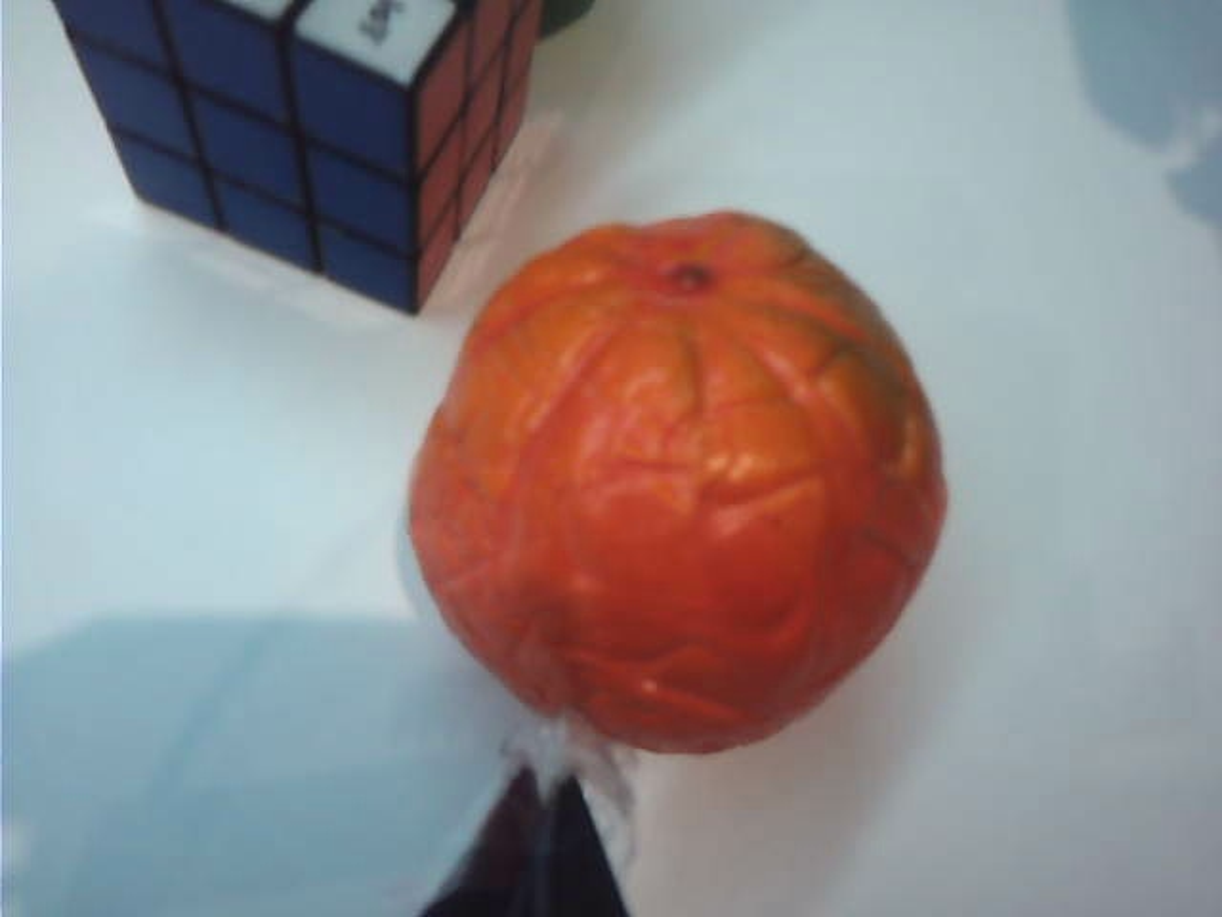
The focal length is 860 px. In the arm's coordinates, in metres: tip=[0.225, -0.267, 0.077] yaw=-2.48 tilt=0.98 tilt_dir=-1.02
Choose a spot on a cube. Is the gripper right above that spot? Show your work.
Cube: pixel (308, 134)
Where the gripper would land: (514, 835)
Error right in the image ~ -0.042 m
Error up in the image ~ 0.094 m
Image right, in the arm's axes = (cos(yaw), sin(yaw)) = (cos(-2.48), sin(-2.48)) = (-0.789, -0.614)
Image up, in the arm's axes = (-sin(yaw), cos(yaw)) = (0.614, -0.789)
Move = error right * image right + error up * image up = -0.042 * (-0.789, -0.614) + 0.094 * (0.614, -0.789) = (0.091, -0.048) m
New position = tip + move = (0.225, -0.267) + (0.091, -0.048) = (0.316, -0.315) m
Length of the move = sqrt(0.091**2 + (-0.048)**2) = 0.103 m
Lined up (within 0.02 m)? 0.103 >= 0.02, so no
